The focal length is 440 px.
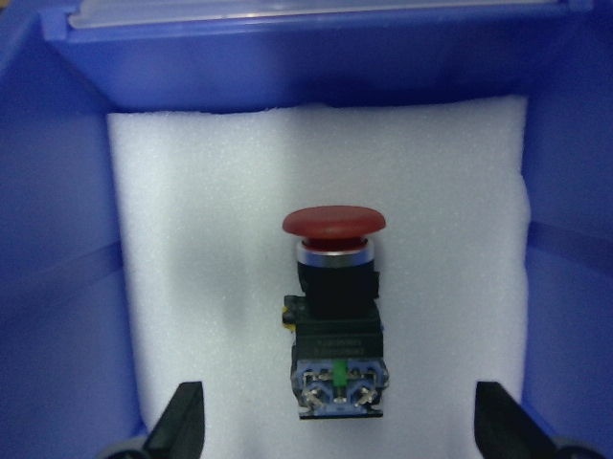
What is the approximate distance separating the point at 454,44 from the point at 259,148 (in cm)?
8.2

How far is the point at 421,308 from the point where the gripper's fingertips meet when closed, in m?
0.055

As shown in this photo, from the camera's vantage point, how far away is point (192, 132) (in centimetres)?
18.1

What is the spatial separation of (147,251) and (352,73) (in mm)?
110

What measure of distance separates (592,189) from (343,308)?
0.303 feet

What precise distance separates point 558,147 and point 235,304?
14.1 centimetres

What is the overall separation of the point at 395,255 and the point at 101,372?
0.125 metres

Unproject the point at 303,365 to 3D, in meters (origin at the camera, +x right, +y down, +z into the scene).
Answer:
(-0.002, 0.050, 0.165)

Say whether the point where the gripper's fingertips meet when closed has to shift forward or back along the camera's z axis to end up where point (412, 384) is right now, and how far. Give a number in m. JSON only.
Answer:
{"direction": "forward", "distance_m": 0.039}

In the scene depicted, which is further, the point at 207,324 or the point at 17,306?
the point at 207,324

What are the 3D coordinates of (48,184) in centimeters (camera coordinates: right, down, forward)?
(-8.2, -1.5, 14.0)

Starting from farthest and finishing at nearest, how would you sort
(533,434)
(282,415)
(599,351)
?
(282,415) > (599,351) > (533,434)

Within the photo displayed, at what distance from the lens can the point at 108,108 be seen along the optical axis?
176 mm

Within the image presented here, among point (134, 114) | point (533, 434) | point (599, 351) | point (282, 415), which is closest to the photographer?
point (533, 434)

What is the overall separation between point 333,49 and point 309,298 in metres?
0.089

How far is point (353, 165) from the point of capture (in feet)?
0.603

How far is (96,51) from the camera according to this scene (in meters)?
0.146

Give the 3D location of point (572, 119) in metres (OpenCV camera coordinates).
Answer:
(0.090, -0.039, 0.152)

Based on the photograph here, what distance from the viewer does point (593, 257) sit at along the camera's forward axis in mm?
147

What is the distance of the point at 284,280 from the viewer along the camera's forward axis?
19.1 centimetres

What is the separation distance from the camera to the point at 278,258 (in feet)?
0.623

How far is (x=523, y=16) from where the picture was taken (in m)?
0.140

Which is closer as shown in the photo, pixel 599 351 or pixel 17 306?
pixel 17 306

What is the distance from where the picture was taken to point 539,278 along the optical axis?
179 mm

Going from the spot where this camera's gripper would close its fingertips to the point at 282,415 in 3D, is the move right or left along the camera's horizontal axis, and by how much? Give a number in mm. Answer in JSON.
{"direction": "left", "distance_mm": 25}

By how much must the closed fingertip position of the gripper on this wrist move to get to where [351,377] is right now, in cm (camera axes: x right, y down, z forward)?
(0.4, -0.3, 0.7)

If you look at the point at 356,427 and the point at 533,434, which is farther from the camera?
the point at 356,427
